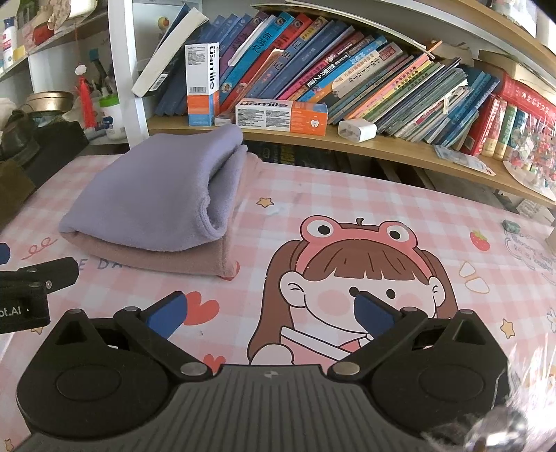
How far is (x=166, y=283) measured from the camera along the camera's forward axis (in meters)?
0.224

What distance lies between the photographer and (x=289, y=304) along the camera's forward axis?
8.39 inches

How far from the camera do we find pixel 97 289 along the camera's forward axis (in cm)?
21.2

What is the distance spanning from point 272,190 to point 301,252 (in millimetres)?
113

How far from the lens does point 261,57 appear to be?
1.196 feet

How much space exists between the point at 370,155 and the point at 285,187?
6.10 inches

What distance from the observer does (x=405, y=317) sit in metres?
0.081

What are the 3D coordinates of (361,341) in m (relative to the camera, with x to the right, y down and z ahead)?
(0.074, 0.089, 0.186)

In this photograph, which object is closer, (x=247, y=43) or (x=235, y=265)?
(x=235, y=265)

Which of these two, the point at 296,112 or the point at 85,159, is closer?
the point at 296,112

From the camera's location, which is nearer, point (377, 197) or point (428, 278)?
point (428, 278)

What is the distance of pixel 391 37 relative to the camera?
0.967ft

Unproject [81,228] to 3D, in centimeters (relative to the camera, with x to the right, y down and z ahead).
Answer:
(-18.7, -0.3, 21.0)

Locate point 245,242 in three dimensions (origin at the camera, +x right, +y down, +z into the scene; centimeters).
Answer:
(-2.4, 1.1, 26.7)

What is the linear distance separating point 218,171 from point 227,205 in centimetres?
7.4

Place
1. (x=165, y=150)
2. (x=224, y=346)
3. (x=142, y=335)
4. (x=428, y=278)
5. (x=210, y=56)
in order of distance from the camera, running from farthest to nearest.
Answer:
(x=210, y=56), (x=165, y=150), (x=428, y=278), (x=224, y=346), (x=142, y=335)

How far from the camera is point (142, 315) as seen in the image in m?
0.086

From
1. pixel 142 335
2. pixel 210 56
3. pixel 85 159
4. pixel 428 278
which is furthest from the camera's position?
pixel 85 159

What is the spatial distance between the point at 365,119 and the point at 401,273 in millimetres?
293

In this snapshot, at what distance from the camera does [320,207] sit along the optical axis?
1.031ft

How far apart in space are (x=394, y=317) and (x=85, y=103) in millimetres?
592

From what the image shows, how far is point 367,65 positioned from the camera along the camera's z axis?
0.345 metres

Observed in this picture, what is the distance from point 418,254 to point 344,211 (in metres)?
0.105
